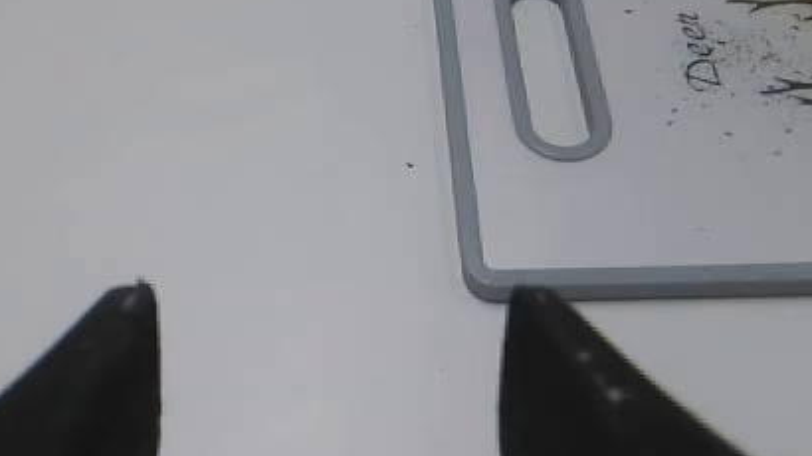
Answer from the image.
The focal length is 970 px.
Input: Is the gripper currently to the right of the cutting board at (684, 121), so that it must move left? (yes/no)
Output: No.
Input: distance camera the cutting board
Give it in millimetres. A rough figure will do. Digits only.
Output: 411
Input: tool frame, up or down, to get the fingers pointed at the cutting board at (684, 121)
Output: down
